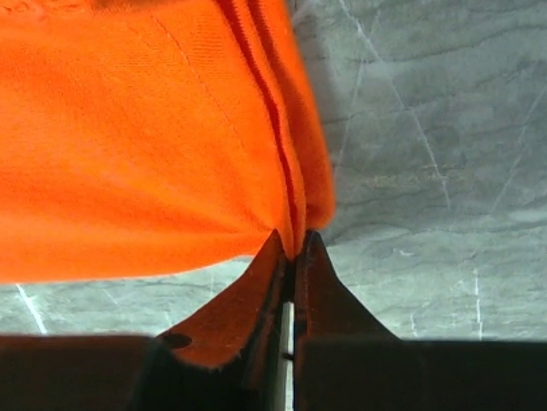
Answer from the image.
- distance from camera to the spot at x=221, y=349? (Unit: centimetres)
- About 7.3 centimetres.
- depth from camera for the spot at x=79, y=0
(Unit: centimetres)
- About 8.3 centimetres.
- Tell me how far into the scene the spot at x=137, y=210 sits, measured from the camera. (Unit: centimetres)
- About 14.2 centimetres.
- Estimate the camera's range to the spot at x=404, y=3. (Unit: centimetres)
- About 8.9 centimetres.
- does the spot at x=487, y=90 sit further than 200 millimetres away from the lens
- Nope.
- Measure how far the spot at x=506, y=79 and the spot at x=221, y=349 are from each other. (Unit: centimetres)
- About 7.3 centimetres.
